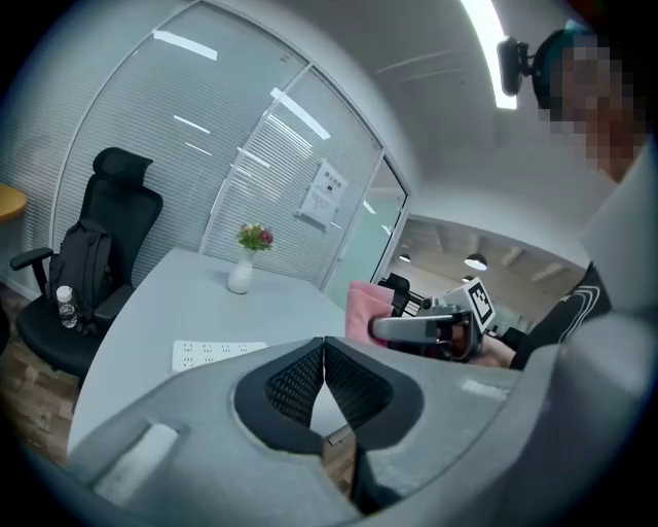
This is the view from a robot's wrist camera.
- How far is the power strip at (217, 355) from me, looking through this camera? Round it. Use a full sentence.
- The distance between the camera and the power strip at (217, 355) comes out to 11 inches.
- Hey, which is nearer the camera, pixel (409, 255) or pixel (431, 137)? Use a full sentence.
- From the camera's viewpoint, the closer of pixel (409, 255) and pixel (431, 137) is pixel (431, 137).
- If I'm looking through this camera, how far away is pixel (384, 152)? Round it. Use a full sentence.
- In this image, the depth of pixel (384, 152) is roughly 68 inches.
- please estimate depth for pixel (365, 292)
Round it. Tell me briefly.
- Measured from the camera, pixel (365, 292) is 7 inches away.
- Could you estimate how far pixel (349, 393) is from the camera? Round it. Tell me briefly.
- Looking through the camera, pixel (349, 393) is about 3 inches away.
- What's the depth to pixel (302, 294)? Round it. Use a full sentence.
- As far as I can tell, pixel (302, 294) is 40 inches from the camera.
